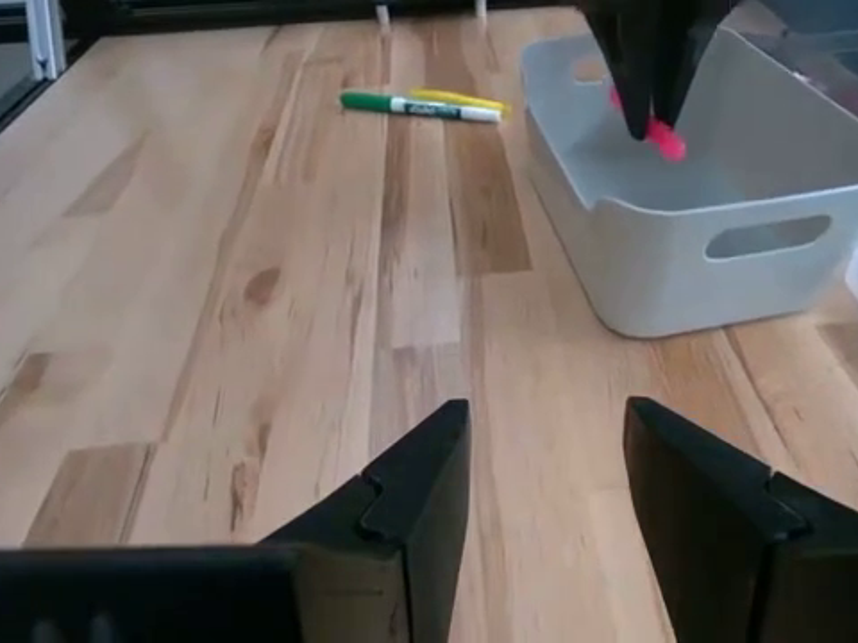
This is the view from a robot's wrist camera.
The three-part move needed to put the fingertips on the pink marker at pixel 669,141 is 0.08 m to the right, 0.04 m up and 0.21 m forward.
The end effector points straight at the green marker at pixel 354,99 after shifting 0.13 m to the left and 0.06 m up.
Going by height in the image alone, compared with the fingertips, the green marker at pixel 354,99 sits higher.
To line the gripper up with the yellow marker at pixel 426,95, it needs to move 0.07 m to the left.
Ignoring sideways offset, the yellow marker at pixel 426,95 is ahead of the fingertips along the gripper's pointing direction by 0.41 m.
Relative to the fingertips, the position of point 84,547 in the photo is lower.
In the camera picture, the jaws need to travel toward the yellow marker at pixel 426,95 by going up.
